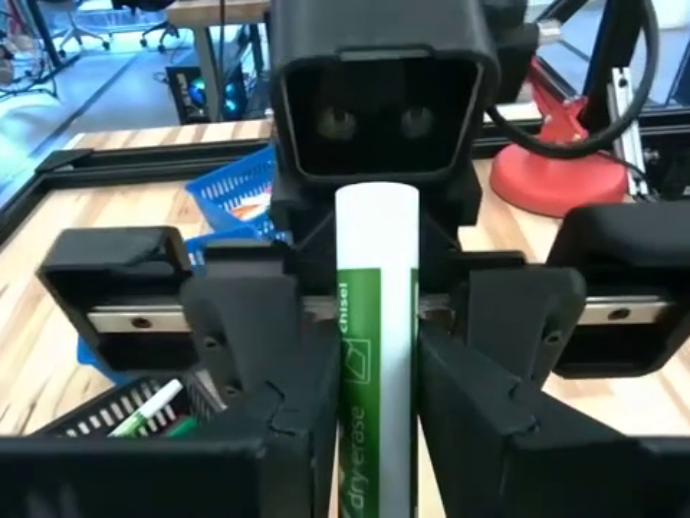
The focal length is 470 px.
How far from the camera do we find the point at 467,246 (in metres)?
0.476

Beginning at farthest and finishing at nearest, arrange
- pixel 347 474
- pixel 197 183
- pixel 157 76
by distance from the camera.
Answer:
pixel 157 76
pixel 197 183
pixel 347 474

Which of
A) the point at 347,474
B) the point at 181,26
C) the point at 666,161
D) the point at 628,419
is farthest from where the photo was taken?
the point at 181,26

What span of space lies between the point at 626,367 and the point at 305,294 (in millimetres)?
108

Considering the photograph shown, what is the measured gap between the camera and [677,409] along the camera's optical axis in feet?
1.047

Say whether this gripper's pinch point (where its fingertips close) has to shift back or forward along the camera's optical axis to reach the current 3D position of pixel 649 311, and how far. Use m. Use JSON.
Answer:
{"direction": "forward", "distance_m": 0.026}

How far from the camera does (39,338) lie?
40.4 centimetres

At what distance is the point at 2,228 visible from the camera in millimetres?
528

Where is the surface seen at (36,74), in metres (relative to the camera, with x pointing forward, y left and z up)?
(3.810, 2.573, 1.540)

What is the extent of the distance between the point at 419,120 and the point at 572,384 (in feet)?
0.976

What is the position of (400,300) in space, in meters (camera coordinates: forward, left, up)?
(0.095, -0.011, -0.008)

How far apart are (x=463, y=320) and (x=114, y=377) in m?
0.306

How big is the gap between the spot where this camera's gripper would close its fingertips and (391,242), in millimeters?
28

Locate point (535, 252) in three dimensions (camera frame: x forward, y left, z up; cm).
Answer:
(46.2, -18.7, 0.6)

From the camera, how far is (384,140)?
0.120 metres

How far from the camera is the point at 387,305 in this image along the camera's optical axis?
3.68 inches

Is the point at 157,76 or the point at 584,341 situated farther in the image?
the point at 157,76

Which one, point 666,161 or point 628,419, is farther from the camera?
point 666,161

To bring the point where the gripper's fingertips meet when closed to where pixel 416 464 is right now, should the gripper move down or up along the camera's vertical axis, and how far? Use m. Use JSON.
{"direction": "down", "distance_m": 0.023}

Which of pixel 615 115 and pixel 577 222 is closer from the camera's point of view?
pixel 577 222

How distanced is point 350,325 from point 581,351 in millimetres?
100

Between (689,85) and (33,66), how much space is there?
468.0 cm

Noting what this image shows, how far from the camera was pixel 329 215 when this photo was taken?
0.133m

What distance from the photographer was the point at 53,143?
2.953m

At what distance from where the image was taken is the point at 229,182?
1.728 ft

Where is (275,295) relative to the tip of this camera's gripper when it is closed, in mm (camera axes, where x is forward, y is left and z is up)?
(3, 25, 11)
